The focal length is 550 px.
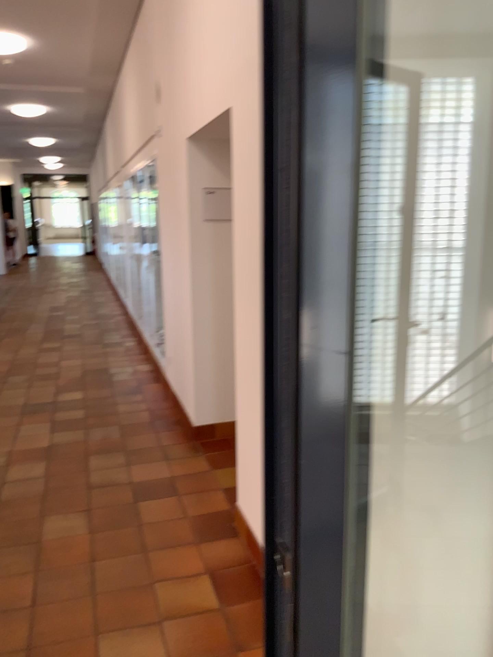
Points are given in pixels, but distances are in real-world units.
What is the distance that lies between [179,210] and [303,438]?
128 inches

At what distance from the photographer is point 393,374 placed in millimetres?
1159

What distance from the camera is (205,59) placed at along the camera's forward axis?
106 inches

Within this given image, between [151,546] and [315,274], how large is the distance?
8.07 feet

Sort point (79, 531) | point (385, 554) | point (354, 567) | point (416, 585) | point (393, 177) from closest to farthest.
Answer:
point (354, 567) < point (393, 177) < point (416, 585) < point (385, 554) < point (79, 531)

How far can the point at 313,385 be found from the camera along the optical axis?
2.12 ft

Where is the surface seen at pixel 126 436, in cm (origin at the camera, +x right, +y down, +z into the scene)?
(-87, 84, 403)

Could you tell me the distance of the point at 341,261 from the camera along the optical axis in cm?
61

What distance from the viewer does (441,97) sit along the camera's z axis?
110 cm

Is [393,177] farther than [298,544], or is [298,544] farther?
[393,177]

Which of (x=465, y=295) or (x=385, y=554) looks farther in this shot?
(x=385, y=554)

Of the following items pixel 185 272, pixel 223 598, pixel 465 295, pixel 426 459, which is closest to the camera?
pixel 465 295

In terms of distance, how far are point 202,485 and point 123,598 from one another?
102 centimetres

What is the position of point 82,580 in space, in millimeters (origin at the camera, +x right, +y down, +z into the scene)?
(-736, 1168, 2484)

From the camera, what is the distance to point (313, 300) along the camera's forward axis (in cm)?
65

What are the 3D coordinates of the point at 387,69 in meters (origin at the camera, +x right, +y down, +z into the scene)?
(0.29, -0.51, 1.12)

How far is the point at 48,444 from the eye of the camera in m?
3.94

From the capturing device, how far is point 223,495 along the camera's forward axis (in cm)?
320

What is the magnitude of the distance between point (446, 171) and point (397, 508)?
81cm

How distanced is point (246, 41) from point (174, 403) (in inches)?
126

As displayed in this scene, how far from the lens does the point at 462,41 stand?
3.45 ft

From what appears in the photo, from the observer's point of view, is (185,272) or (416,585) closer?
(416,585)

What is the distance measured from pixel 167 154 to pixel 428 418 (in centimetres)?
311
